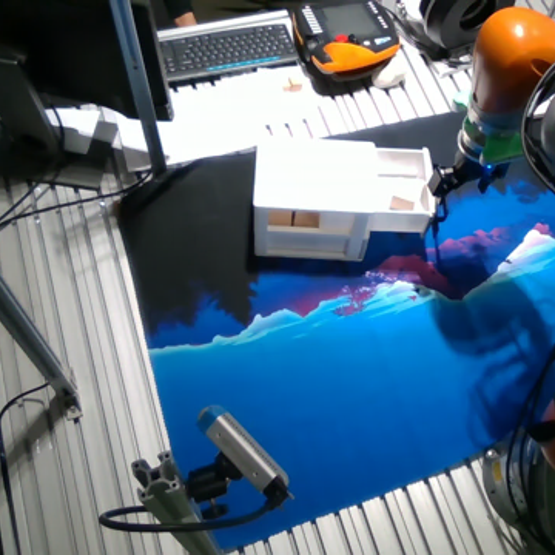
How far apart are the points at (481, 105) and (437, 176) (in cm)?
21.2
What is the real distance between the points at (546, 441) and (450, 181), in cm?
50.8
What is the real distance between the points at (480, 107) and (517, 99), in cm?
7.4
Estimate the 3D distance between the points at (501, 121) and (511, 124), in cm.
1.7
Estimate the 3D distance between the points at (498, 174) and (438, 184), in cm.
13.4
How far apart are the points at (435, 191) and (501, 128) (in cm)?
21.4
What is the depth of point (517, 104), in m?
1.023
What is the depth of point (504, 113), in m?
1.050
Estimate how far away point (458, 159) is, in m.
1.224
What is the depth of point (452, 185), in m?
1.270
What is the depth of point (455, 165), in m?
1.241
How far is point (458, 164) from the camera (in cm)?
122.8
